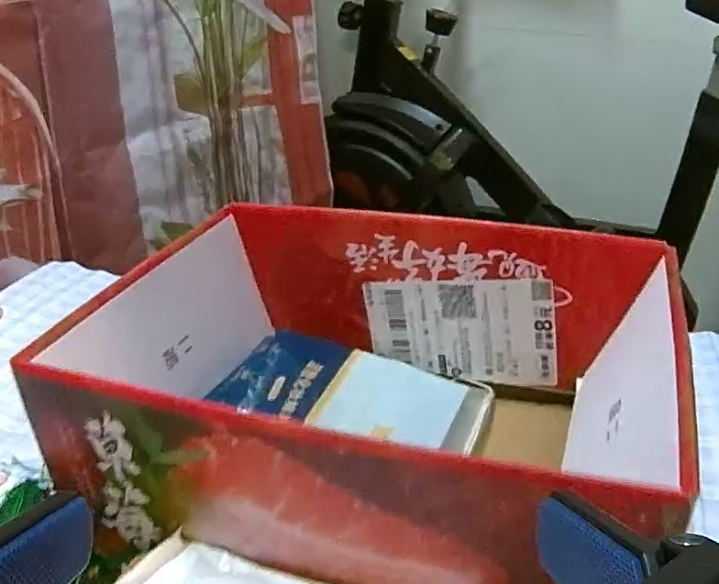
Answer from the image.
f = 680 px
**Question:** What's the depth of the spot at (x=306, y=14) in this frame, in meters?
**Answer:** About 1.051 meters.

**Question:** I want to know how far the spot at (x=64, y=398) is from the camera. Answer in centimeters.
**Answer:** About 29.4 centimeters.

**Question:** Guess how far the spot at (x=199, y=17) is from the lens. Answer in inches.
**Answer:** About 34.9 inches.

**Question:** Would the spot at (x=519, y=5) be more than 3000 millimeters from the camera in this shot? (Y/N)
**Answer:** N.

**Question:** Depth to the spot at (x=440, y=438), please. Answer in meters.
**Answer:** About 0.409 meters.

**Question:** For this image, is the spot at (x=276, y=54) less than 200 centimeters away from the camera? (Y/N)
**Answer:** Y.

